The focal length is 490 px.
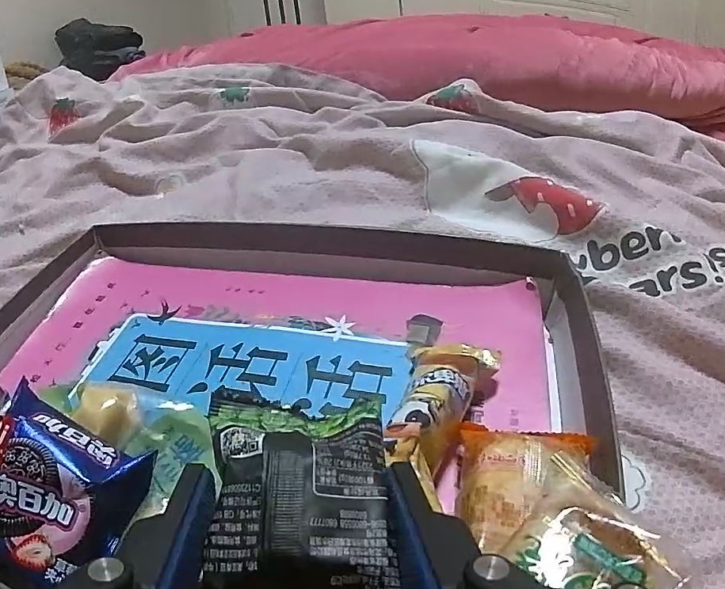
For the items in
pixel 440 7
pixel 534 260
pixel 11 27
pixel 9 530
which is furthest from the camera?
pixel 440 7

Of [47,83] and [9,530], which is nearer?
[9,530]

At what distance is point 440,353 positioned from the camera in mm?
193

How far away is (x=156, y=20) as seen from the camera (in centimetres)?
239.4

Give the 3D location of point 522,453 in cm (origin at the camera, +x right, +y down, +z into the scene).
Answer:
(5.4, 5.0, 14.8)

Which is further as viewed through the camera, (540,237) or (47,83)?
(47,83)

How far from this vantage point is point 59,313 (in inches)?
10.20

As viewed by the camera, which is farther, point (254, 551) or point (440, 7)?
point (440, 7)

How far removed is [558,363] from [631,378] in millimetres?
40

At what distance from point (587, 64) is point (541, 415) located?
60.7 centimetres

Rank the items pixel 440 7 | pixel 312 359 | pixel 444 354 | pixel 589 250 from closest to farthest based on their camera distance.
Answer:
pixel 444 354, pixel 312 359, pixel 589 250, pixel 440 7

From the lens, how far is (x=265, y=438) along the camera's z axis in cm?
11.2

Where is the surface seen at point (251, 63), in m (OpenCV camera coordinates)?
(-0.139, -0.316, 0.594)

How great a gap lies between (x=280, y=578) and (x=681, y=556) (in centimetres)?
9.9

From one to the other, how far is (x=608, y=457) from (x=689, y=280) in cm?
15.6

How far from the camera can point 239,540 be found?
94mm

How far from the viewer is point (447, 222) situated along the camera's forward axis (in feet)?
1.064

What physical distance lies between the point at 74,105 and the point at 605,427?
0.732 meters

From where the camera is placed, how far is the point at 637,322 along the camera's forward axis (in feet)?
0.750

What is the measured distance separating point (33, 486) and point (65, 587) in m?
0.086

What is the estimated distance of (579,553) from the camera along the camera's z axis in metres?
0.087

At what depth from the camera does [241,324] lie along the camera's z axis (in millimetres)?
249

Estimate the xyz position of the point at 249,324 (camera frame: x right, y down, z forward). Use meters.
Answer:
(-0.059, 0.015, 0.249)
